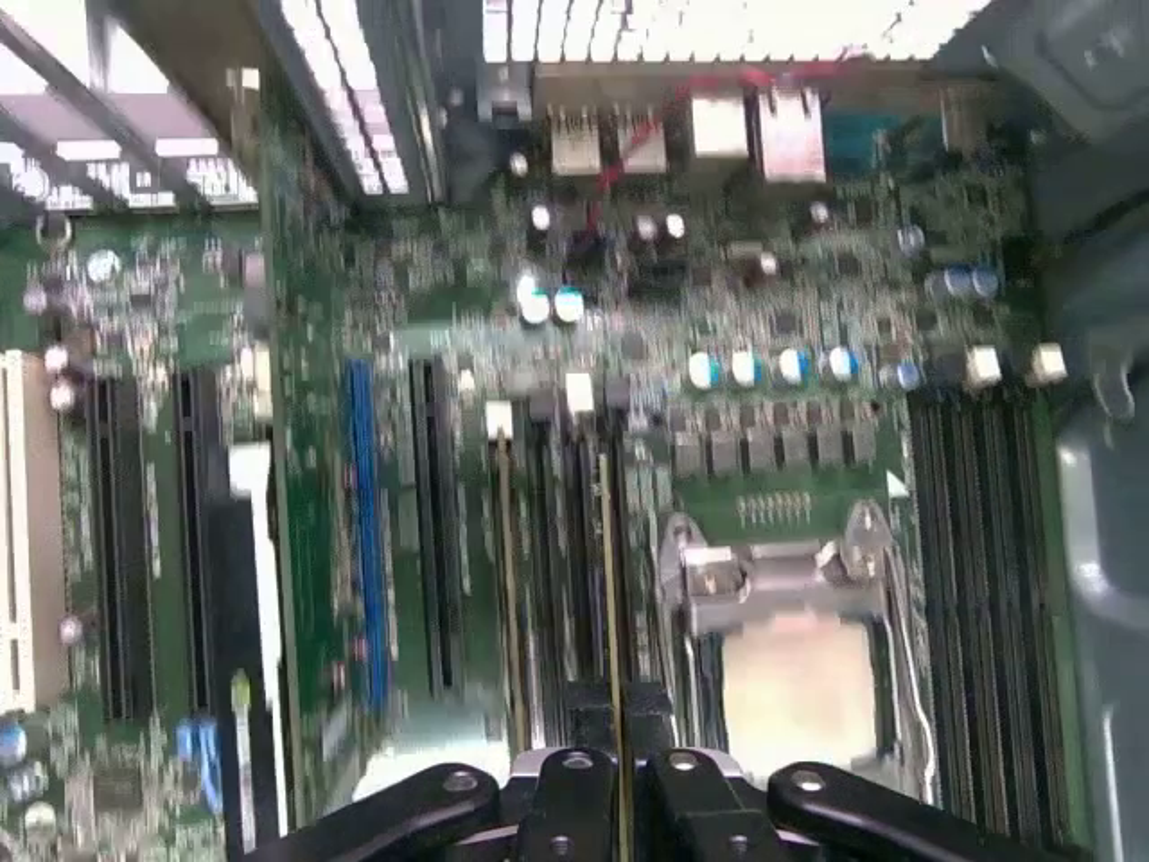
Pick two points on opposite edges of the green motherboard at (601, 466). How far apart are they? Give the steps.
Physical size ~ 28.0 cm
Edges: (60, 476), (1048, 459)
Size in the image = sqrt((1048 - 60)**2 + (476 - 459)**2) = 988 px
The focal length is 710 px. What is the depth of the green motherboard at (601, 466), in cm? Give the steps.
Distance = focal length * physical size / size in the image = 710 * 28.0 / 988 = 20.1 cm
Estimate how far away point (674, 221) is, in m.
0.19
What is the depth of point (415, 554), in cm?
19.4
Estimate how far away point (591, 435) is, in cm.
19.6
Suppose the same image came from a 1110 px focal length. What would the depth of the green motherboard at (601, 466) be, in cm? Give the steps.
Distance = focal length * physical size / size in the image = 1110 * 28.0 / 988 = 31.5 cm
